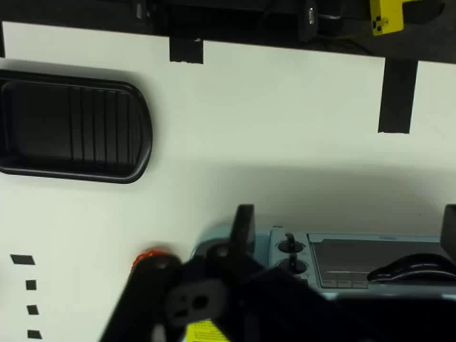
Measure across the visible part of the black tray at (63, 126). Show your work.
Actual size ~ 15.1 cm
Edges: (58, 177), (66, 77)
Apparent size = sqrt((66 - 58)**2 + (177 - 77)**2) = 100 px
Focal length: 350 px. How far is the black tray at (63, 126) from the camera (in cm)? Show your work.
Distance from the camera = focal length * actual size / apparent size = 350 * 15.1 / 100 = 52.9 cm
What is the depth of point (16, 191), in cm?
56.4
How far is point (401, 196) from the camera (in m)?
0.57
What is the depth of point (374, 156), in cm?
55.6
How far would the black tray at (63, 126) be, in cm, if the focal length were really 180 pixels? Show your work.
Distance from the camera = focal length * actual size / apparent size = 180 * 15.1 / 100 = 27.2 cm
